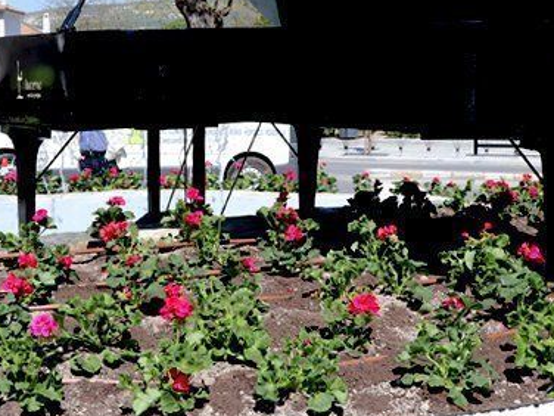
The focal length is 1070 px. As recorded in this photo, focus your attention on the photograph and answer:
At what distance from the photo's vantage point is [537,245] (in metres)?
7.82

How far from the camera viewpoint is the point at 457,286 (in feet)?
22.7

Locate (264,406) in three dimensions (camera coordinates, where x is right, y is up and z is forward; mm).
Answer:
(-63, -930, 5102)

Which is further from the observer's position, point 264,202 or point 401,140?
point 401,140

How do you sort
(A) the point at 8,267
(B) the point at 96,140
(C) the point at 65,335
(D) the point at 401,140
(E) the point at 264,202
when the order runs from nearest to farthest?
(C) the point at 65,335, (A) the point at 8,267, (E) the point at 264,202, (B) the point at 96,140, (D) the point at 401,140

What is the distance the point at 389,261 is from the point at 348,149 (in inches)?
830

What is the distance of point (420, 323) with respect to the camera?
614cm

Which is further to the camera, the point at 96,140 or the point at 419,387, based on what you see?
the point at 96,140

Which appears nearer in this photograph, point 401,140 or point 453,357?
point 453,357

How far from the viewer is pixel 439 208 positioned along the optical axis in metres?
10.0

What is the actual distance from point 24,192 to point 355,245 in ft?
7.59

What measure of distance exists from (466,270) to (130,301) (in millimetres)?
2195

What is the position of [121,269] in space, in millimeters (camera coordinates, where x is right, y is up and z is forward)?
(-938, -371, 6439)

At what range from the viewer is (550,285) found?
6.82 metres

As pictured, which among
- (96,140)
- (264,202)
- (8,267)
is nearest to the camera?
(8,267)

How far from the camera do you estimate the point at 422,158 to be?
1042 inches

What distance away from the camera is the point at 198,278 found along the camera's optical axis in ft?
21.8

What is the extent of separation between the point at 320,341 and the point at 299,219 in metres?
2.32

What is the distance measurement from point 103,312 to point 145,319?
51 cm

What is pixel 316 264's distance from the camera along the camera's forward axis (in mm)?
7118

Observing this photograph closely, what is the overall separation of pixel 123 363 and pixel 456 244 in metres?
3.08

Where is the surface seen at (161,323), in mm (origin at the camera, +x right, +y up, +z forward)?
(-652, -653, 6039)

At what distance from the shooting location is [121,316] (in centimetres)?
577
